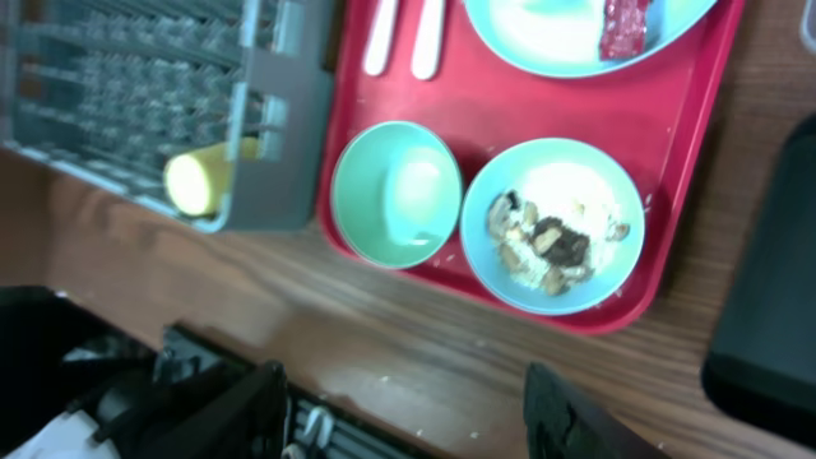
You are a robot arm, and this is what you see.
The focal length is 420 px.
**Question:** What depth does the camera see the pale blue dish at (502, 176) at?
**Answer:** Roughly 31.3 cm.

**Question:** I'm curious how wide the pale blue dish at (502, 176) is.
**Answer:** Roughly 12.0 cm.

